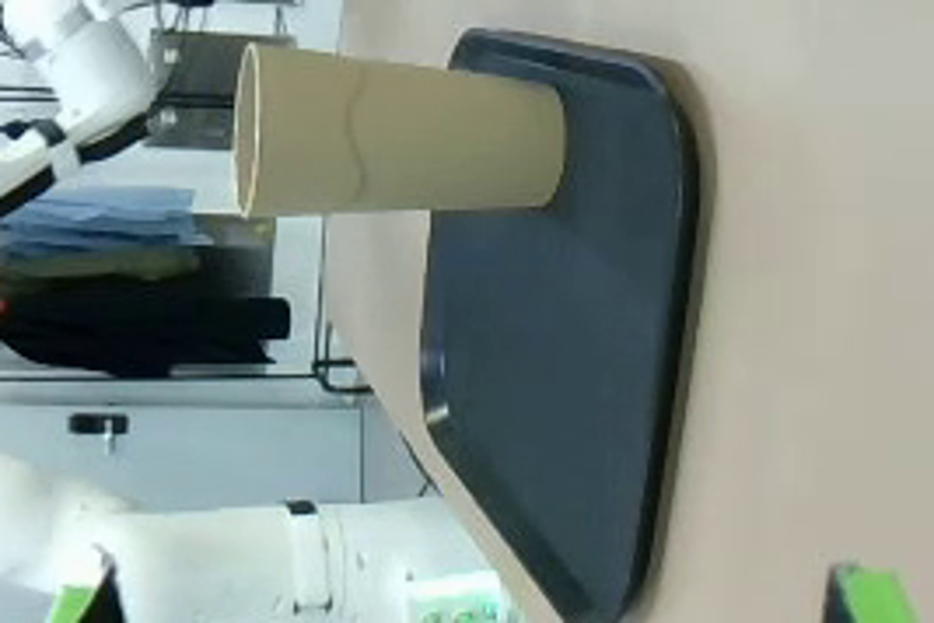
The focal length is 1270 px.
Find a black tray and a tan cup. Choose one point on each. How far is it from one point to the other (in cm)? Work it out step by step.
Black tray: at (550, 306), depth ≈ 63.8 cm
Tan cup: at (341, 131), depth ≈ 58.8 cm
Difference in the image plane ≈ 13.1 cm
Depth difference = 63.8 − 58.8 = 5.0 cm
Total distance = √(difference in the image plane² + depth difference²) = √(13.1² + 5.0²) = 14.0 cm
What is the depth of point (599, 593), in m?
0.56
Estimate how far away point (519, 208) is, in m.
0.65
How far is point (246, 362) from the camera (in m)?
4.52
